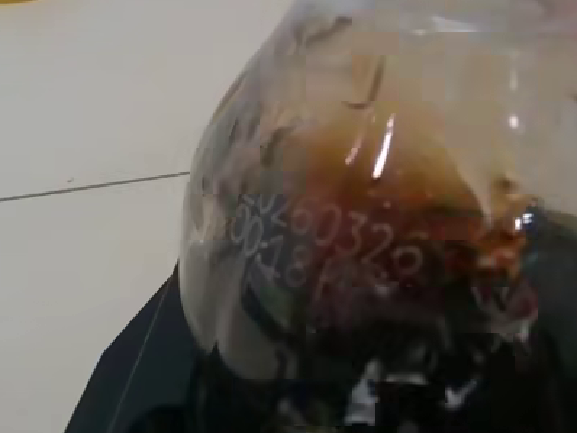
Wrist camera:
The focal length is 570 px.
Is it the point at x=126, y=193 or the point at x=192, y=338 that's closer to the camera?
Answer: the point at x=192, y=338
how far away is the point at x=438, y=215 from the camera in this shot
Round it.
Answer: 9 cm
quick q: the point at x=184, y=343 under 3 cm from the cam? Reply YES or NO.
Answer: NO
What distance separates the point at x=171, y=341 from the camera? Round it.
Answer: 7 cm
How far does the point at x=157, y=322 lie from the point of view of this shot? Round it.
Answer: 8 cm
